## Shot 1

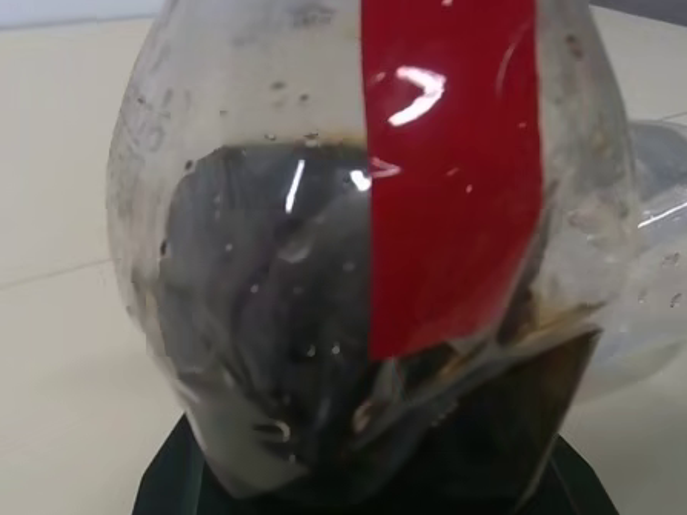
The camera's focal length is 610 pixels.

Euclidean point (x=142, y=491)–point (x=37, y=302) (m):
0.16
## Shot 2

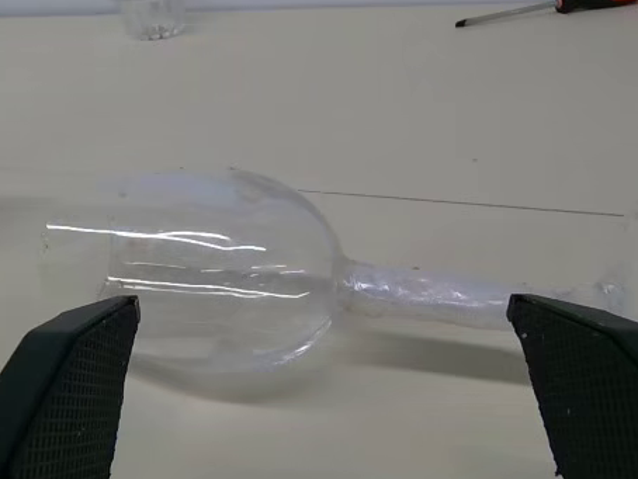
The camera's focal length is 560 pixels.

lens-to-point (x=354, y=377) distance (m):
0.19
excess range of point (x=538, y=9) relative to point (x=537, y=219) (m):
0.27
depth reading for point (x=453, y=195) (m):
0.29
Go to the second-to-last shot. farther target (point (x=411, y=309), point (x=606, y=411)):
point (x=606, y=411)
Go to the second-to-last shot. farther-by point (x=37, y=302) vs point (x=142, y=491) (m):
0.13
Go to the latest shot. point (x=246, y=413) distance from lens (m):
0.18
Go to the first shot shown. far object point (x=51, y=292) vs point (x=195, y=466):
point (x=51, y=292)
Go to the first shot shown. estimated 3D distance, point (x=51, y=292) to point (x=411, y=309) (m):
0.17
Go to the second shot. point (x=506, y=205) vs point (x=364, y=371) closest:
point (x=364, y=371)
